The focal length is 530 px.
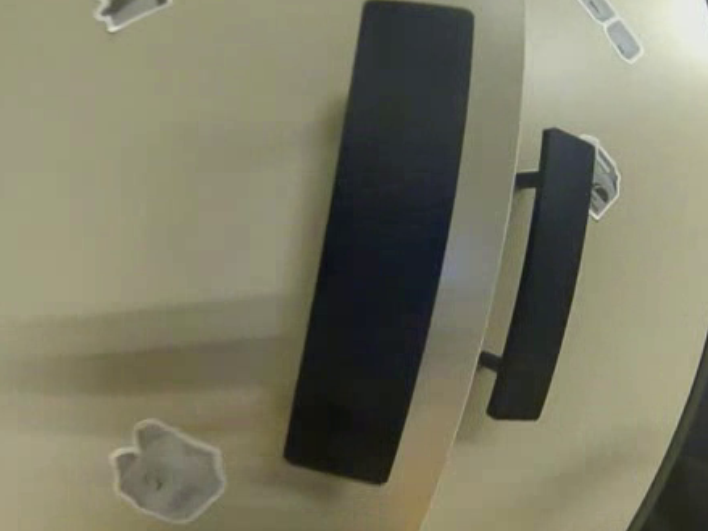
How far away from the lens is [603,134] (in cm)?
24.0

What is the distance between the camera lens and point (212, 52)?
15.9 cm

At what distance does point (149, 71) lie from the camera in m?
0.159

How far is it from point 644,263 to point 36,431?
311 mm

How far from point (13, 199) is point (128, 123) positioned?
5.5 centimetres

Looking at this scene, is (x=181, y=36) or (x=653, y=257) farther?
(x=653, y=257)

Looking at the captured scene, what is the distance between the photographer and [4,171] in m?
0.159

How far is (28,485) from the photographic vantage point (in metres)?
0.163

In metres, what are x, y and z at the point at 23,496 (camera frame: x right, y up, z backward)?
(-0.138, -0.107, -0.163)

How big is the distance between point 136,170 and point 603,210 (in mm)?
218

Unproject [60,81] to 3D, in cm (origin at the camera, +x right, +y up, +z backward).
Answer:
(-10.3, 8.3, -15.9)

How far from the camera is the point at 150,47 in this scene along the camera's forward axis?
0.159m

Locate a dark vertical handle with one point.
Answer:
(381, 244)

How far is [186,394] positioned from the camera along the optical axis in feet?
0.528

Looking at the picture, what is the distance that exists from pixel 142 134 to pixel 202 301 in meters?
0.068

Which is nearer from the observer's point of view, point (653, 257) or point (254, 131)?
point (254, 131)

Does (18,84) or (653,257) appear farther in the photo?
(653,257)

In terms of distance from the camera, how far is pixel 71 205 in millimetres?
160
